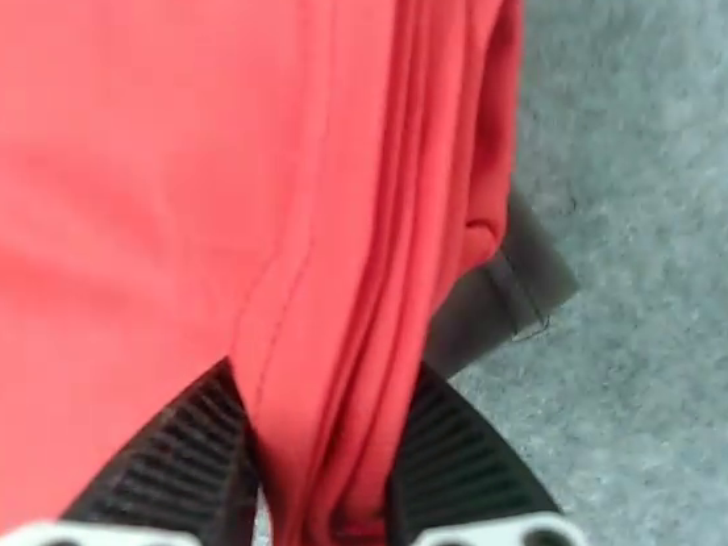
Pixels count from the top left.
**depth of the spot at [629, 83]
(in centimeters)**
about 14.9 cm

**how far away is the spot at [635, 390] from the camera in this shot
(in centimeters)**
about 17.4 cm

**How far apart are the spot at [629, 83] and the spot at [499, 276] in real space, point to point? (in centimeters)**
about 6.1 cm

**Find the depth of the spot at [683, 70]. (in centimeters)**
about 14.7 cm

